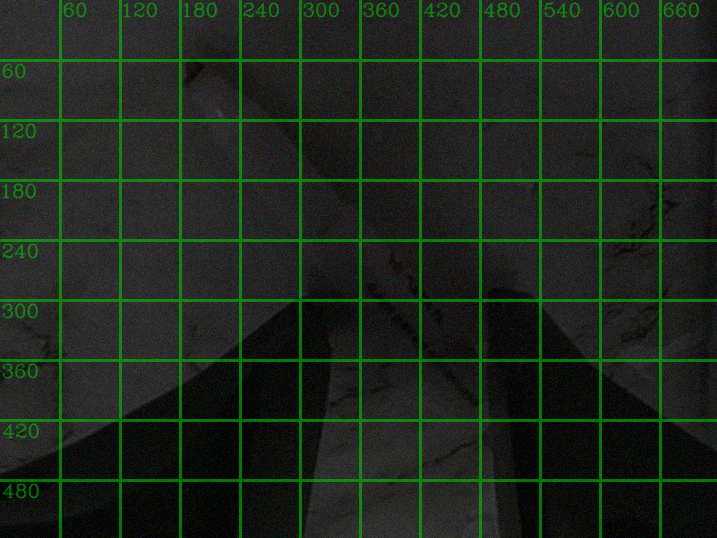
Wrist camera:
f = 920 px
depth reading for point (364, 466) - 6.9 inches.
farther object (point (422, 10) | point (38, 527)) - Point (422, 10).
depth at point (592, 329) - 6.1 inches.
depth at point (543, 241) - 5.6 inches.
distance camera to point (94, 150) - 5.3 inches.
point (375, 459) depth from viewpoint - 6.9 inches.
